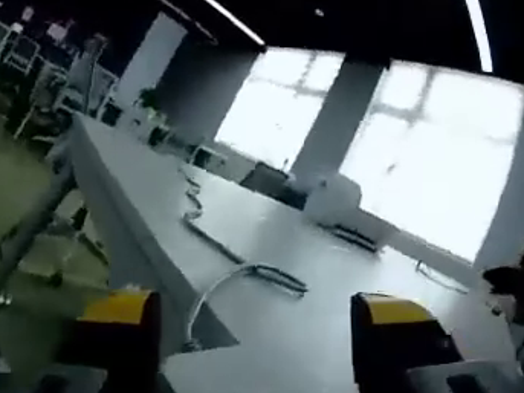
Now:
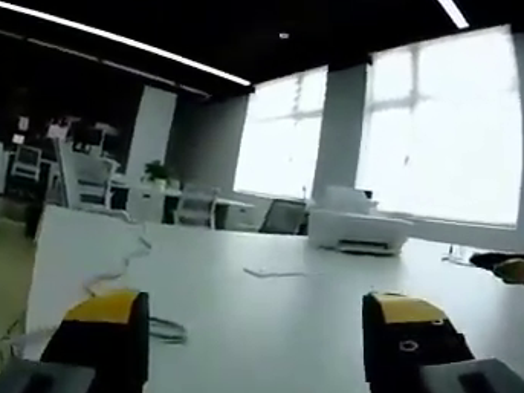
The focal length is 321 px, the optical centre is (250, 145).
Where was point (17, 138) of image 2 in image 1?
[17, 27]
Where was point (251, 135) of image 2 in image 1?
[248, 92]
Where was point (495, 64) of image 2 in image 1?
[501, 114]
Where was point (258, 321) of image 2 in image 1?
[335, 284]
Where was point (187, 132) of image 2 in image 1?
[185, 69]
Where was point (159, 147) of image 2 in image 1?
[153, 76]
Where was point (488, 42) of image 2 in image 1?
[501, 92]
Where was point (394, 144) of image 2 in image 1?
[385, 149]
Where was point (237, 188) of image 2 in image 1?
[219, 139]
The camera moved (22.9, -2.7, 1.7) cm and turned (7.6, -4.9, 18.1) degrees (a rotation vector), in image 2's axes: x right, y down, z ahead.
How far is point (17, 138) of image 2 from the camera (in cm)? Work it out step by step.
Same point in image 1: (17, 27)
Lens distortion: too large to triangulate
Estimated depth ≈ 418.7 cm
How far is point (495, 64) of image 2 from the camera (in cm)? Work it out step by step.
Same point in image 1: (501, 114)
Lens distortion: too large to triangulate
Estimated depth ≈ 221.5 cm
